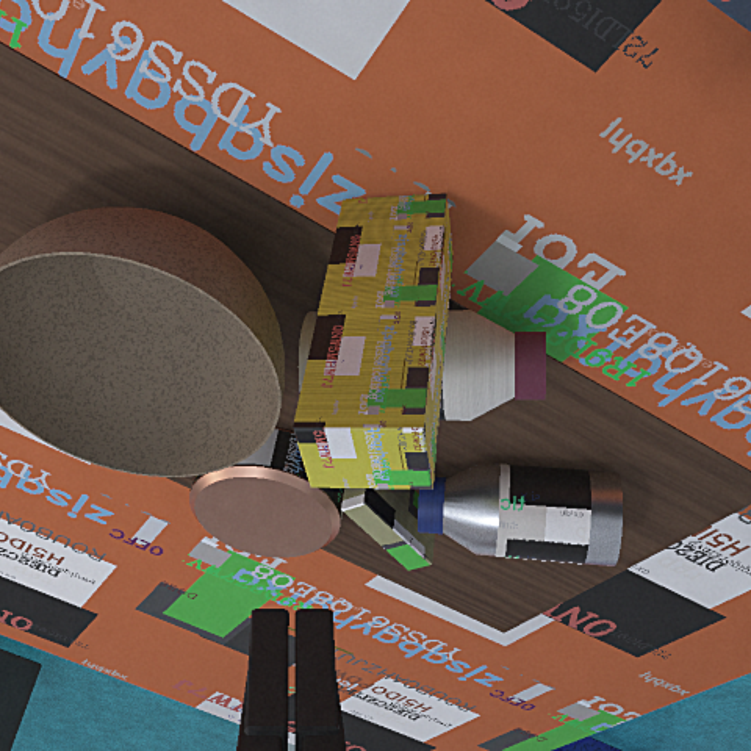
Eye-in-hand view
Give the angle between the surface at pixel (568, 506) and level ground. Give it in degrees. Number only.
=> 66
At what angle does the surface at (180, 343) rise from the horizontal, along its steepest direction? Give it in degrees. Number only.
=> 40
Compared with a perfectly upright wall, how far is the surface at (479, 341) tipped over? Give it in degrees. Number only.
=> 13
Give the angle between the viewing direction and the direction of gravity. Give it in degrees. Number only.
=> 48
